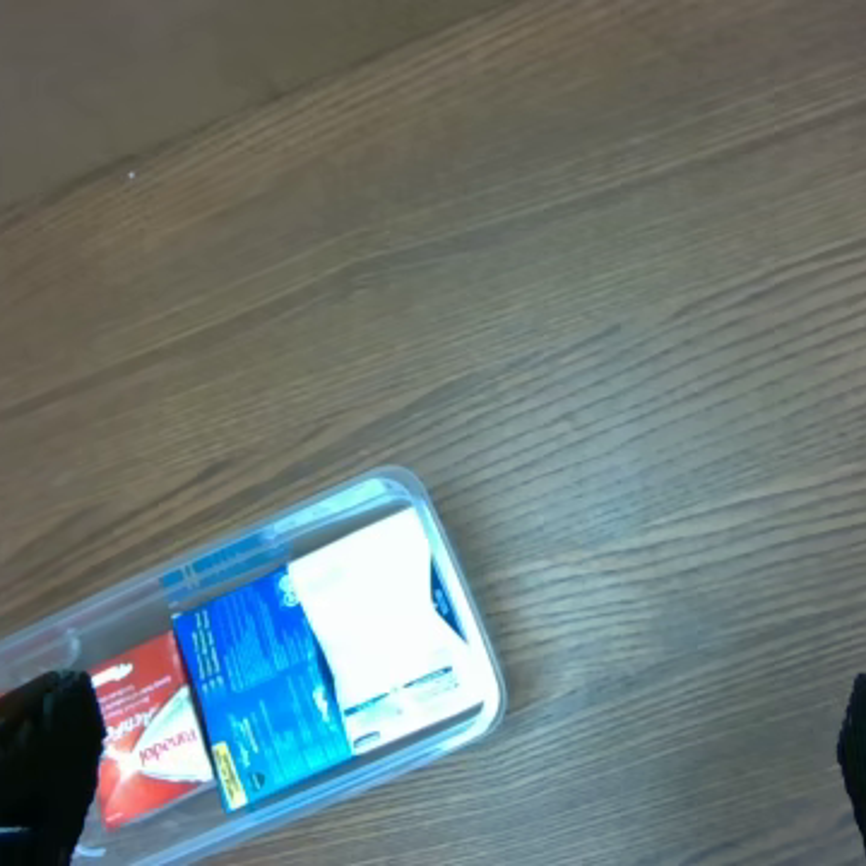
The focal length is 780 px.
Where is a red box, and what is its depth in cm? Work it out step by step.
Position in the image: (155, 770)
Edges: (118, 657), (161, 807)
Size in the image = √((161 - 118)² + (807 - 657)²) = 156 px
Physical size ≈ 8.7 cm
Depth = focal length × physical size / size in the image = 780 × 8.7 / 156 = 43.5 cm
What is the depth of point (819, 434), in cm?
43.2
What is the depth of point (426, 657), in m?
0.41
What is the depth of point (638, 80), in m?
0.51
